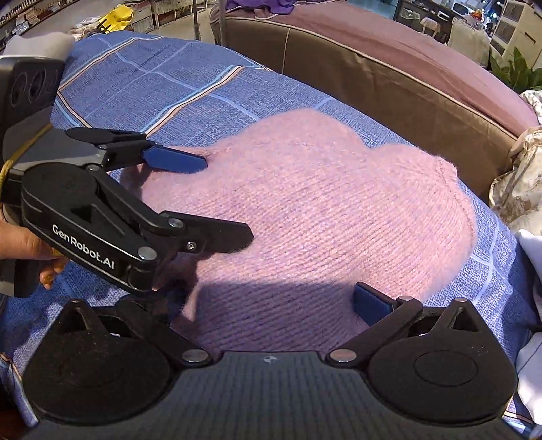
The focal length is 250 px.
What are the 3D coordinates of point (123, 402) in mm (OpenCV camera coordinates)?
(-32, 38, 36)

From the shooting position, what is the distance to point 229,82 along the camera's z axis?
0.35 metres

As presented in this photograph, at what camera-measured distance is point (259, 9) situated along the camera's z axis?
586 millimetres

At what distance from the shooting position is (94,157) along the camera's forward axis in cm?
13.4

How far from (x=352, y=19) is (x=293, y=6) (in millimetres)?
210

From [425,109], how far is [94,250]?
79.7 centimetres

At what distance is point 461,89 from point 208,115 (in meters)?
0.71

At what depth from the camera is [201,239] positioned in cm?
13.5

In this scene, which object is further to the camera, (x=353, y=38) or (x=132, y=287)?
(x=353, y=38)

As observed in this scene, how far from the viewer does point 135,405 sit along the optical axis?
0.04 m

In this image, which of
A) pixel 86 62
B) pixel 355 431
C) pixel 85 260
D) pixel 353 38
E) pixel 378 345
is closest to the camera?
pixel 355 431

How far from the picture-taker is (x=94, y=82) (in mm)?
325

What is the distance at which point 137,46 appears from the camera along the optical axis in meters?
0.38

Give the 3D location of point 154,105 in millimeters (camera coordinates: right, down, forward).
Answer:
(-183, -179, 318)

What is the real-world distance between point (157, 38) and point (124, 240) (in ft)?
1.84

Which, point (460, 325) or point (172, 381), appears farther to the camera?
point (460, 325)

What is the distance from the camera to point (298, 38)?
588 millimetres
